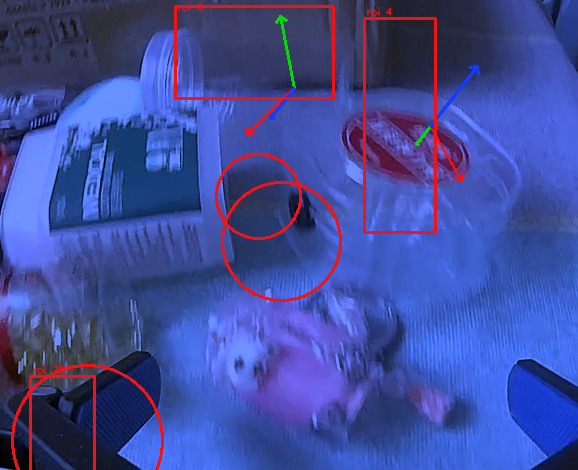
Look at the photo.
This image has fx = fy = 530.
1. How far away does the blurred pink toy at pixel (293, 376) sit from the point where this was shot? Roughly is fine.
That's 0.16 metres.
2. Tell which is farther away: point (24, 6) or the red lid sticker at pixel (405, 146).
Point (24, 6) lies farther out.
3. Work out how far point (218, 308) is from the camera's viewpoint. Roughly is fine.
Depth: 0.20 metres.
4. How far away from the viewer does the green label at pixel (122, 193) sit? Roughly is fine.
It's roughly 0.18 metres from the lens.
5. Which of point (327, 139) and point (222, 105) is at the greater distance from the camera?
Point (222, 105) is further.
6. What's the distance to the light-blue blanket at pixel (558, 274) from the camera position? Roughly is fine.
About 0.19 metres.
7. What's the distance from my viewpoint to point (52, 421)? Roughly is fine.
It's roughly 0.08 metres from the lens.
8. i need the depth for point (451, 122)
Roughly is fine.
Close to 0.19 metres.
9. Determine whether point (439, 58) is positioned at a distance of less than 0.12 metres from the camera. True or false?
False.
